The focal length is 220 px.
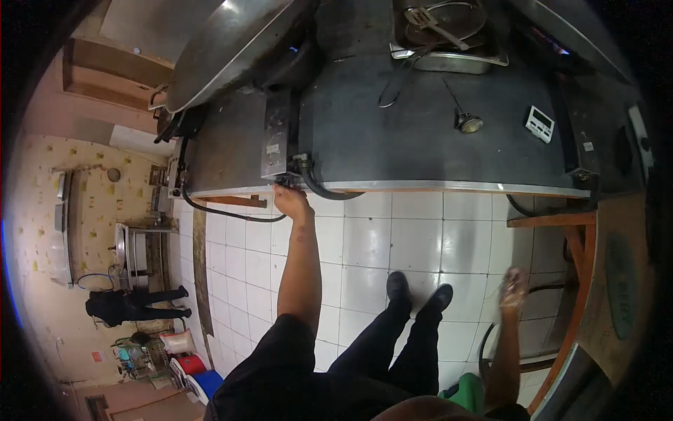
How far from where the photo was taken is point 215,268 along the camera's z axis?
6.267 ft

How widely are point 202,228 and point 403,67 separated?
2.393 metres

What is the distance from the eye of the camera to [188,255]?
221.2 centimetres

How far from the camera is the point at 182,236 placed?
2.254 m

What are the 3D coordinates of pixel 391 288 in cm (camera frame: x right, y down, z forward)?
(33.0, 42.0, 116.7)

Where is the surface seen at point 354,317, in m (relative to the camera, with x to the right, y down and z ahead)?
(0.132, 0.655, 1.271)

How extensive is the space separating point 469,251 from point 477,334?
0.510m

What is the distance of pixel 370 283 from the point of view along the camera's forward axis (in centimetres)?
123.7

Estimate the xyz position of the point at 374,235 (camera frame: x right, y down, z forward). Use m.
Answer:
(0.234, 0.120, 1.250)

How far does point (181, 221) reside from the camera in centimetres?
229.3

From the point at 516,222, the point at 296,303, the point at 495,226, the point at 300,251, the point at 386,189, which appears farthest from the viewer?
the point at 495,226

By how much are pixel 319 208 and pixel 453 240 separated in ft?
2.763

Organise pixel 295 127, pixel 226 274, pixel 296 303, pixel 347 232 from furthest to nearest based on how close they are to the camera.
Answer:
pixel 226 274 → pixel 347 232 → pixel 295 127 → pixel 296 303

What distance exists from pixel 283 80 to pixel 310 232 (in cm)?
44.3

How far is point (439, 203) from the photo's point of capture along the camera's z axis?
42.32 inches

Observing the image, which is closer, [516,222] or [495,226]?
[516,222]

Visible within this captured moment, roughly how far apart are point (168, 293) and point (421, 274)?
3.491 m

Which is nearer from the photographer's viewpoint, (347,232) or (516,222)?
(516,222)

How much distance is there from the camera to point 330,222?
1.368 m

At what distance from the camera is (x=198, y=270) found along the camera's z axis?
6.830ft

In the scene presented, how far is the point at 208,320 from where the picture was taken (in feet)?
6.704

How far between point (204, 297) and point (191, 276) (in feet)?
1.146

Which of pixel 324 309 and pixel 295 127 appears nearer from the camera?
pixel 295 127
